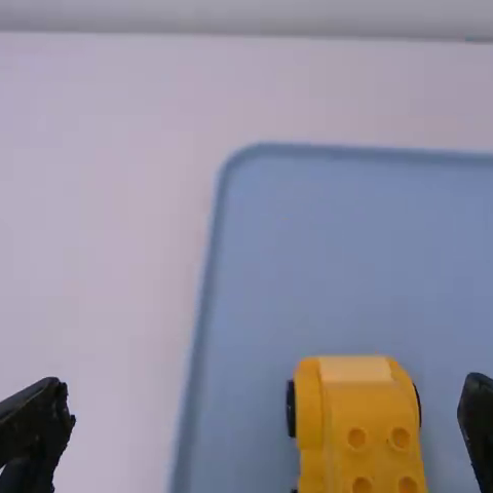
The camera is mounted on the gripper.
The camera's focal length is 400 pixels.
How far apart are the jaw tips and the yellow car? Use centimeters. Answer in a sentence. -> The gap from the gripper tips to the yellow car is around 7.7 centimetres.
